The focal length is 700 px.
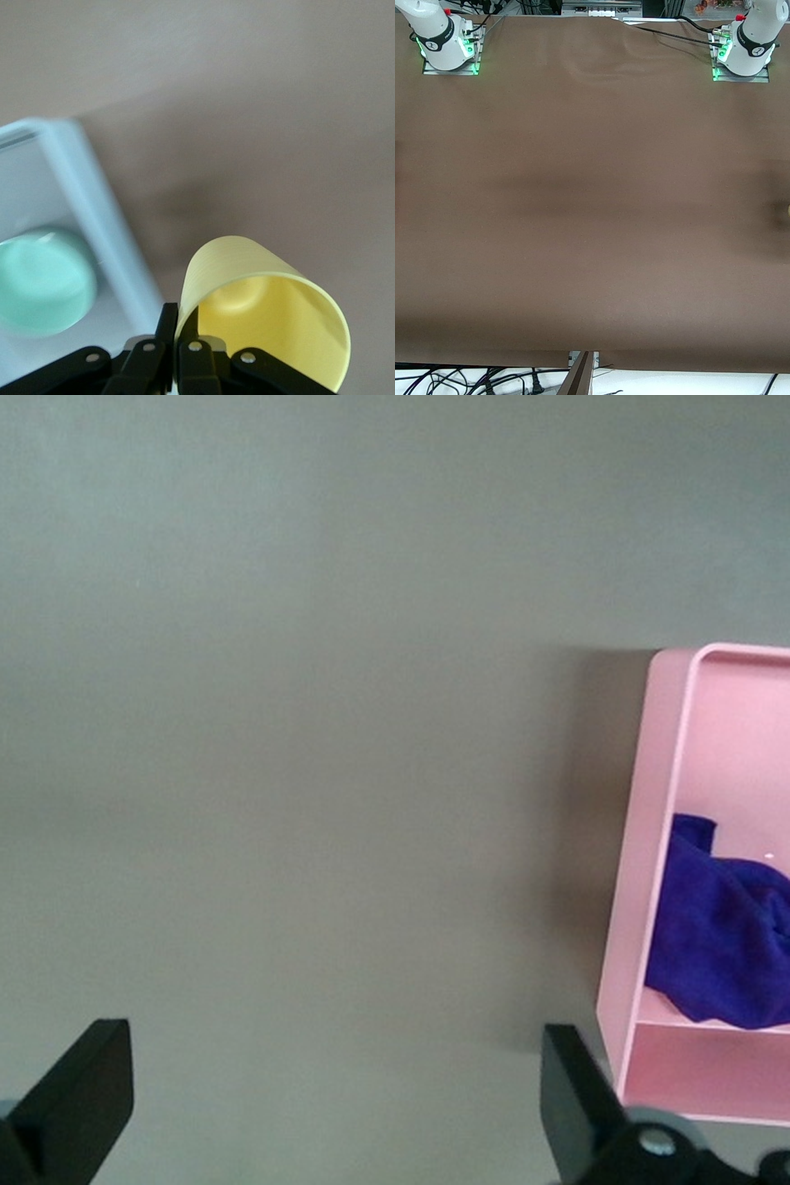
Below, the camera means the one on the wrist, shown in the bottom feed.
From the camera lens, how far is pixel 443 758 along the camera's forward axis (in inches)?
20.62

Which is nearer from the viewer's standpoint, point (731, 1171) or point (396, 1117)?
point (731, 1171)

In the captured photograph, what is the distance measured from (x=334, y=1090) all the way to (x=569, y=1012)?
0.212 meters

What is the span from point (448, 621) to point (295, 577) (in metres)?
0.113

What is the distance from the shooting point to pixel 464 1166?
618 millimetres

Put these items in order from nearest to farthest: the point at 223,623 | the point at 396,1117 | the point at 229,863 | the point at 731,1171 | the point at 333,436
1. the point at 731,1171
2. the point at 333,436
3. the point at 223,623
4. the point at 229,863
5. the point at 396,1117

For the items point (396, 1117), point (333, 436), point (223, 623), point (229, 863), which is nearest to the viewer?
point (333, 436)

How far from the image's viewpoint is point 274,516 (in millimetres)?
484

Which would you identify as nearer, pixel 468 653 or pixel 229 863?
pixel 468 653

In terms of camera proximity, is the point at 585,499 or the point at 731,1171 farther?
the point at 585,499

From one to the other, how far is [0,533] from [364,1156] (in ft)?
1.920

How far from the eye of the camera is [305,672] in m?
0.509

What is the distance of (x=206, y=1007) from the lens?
0.585 meters

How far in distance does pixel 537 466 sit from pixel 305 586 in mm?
179

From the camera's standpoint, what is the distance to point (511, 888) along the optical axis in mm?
550

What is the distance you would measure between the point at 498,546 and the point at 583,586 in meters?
0.067

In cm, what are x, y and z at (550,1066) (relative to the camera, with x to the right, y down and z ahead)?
(3.1, 5.6, 14.1)

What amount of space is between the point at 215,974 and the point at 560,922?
28.5 cm

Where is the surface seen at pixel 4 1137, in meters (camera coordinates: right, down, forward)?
(-0.061, 0.054, 0.108)

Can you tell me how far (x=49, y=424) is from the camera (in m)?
0.473

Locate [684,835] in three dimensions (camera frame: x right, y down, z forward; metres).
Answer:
(0.218, 0.035, 0.527)

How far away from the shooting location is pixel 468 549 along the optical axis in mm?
486

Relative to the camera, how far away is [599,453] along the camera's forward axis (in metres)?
0.468
